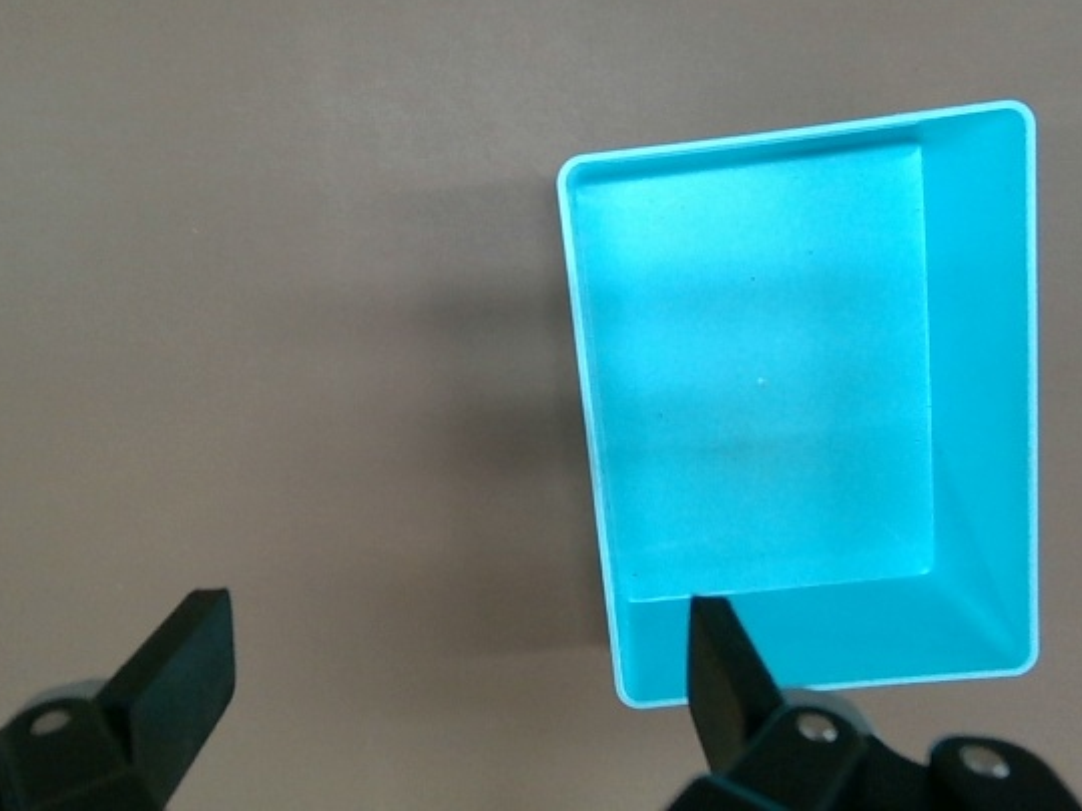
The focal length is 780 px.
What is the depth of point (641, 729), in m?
0.563
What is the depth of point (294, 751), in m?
0.578
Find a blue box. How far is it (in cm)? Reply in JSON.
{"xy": [805, 300], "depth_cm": 50.2}
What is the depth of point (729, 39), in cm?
47.7
